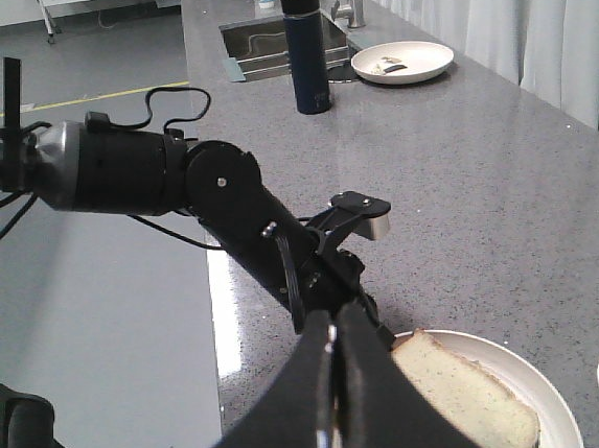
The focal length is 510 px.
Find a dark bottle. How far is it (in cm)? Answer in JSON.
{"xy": [310, 52], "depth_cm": 93.3}
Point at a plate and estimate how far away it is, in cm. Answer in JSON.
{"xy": [554, 407], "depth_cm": 41.0}
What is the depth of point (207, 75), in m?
1.261
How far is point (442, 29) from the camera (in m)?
1.296
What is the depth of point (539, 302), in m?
0.533
